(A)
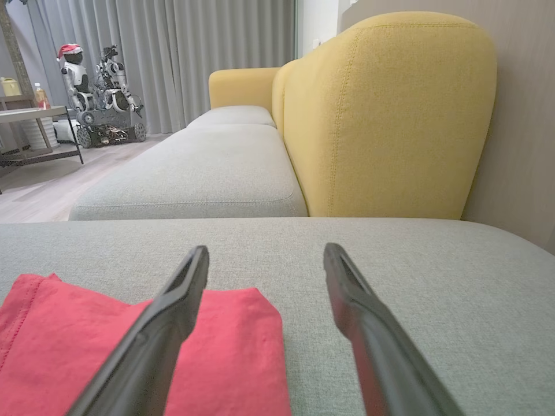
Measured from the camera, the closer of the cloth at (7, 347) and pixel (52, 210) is the cloth at (7, 347).
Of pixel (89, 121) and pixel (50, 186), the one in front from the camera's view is pixel (50, 186).
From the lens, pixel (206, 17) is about 3.3 m away.
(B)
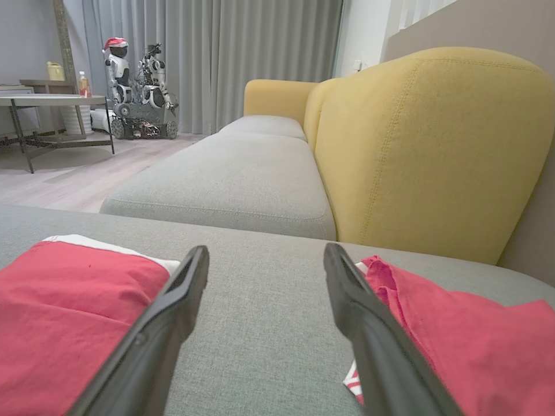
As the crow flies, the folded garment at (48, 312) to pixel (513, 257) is 0.7 m.
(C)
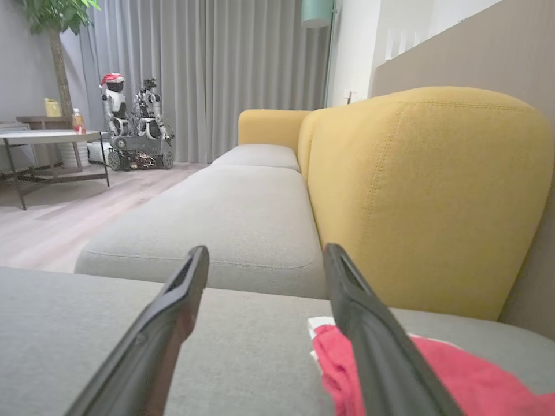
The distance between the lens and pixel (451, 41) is 0.9 m.
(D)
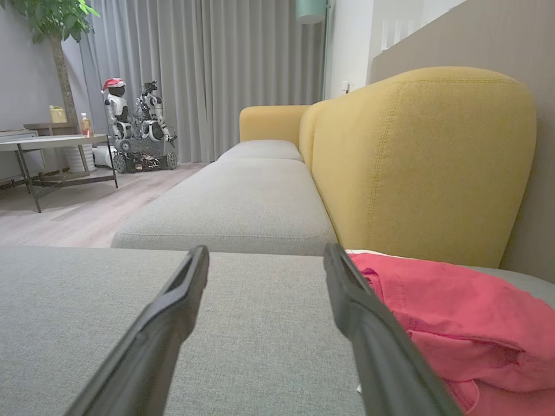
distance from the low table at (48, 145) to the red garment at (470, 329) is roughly 2.4 m
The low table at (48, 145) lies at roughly 1.8 m from the camera.
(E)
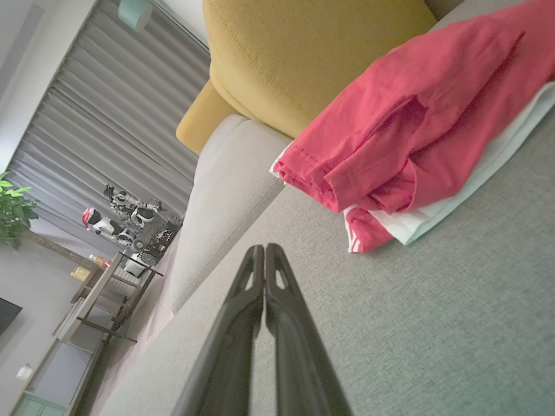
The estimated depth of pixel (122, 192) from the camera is 3.4 m.
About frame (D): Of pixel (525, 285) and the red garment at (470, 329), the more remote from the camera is pixel (525, 285).
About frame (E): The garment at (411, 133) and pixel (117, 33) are 4.0 m apart.
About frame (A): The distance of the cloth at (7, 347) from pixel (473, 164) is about 0.7 m.
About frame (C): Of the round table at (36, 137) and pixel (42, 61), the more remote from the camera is pixel (42, 61).
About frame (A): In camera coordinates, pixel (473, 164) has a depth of 0.6 m.
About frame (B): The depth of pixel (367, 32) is 2.1 m.
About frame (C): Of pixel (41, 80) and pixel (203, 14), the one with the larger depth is pixel (203, 14).
